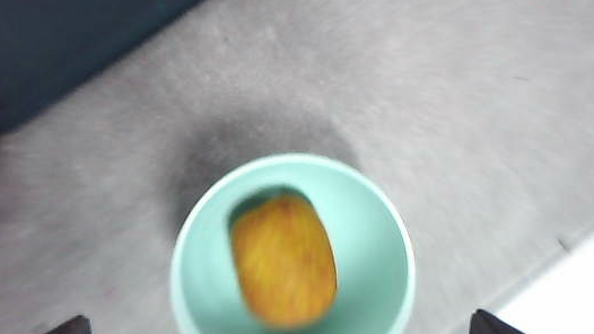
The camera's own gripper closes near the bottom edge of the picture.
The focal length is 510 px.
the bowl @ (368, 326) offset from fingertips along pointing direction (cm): 13.4
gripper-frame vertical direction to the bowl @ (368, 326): down
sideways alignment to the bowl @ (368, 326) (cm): 4.6 to the right
